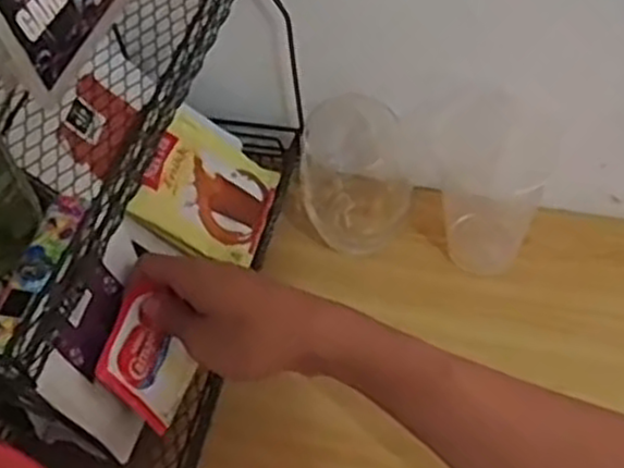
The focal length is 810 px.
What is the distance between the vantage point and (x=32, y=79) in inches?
17.54

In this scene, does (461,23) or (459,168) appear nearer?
(461,23)

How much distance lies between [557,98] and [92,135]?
12.76 inches

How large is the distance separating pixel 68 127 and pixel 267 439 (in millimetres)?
256

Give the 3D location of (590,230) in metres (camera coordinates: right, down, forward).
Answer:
(0.220, -0.003, 0.627)

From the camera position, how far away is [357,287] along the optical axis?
62.0cm

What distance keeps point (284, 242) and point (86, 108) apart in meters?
0.183

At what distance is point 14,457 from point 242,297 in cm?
14.1

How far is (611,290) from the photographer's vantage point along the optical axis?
0.608 m

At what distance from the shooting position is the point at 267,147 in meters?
0.668

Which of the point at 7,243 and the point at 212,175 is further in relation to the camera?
the point at 212,175

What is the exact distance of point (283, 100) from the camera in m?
0.629

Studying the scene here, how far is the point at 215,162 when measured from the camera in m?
0.612

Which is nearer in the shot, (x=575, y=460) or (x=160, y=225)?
(x=575, y=460)

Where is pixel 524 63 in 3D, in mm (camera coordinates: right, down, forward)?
(142, -114, 533)

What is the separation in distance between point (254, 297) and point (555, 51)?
25.6cm

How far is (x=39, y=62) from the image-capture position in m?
0.446

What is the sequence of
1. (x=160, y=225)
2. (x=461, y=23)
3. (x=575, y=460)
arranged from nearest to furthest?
(x=575, y=460)
(x=461, y=23)
(x=160, y=225)

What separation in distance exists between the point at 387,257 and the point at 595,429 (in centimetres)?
27.0

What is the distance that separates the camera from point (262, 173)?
63.4cm

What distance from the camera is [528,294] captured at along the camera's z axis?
24.05 inches

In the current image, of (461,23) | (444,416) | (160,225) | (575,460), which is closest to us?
(575,460)

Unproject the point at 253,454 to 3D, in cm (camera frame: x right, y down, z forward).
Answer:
(-4.1, 15.4, 56.4)
